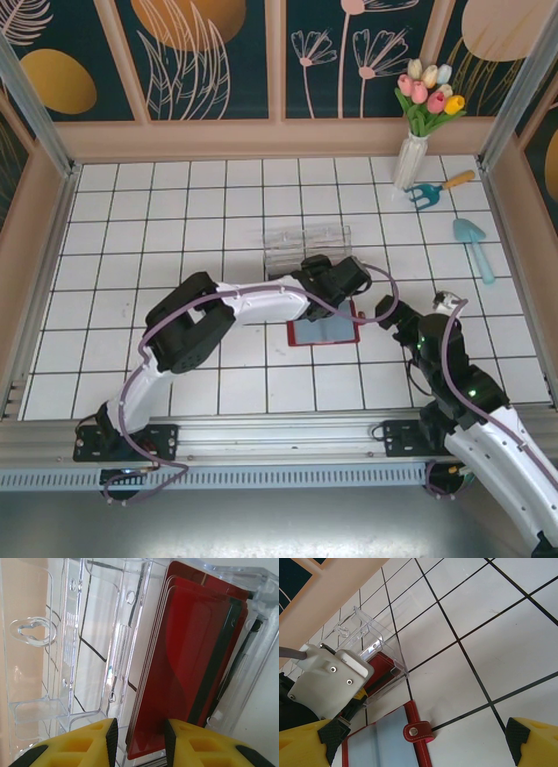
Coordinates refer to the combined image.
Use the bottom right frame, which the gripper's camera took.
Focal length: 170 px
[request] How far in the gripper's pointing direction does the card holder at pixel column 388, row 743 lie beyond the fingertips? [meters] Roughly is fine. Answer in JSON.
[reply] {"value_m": 0.10}
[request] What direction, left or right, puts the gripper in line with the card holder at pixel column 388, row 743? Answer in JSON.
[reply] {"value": "left"}
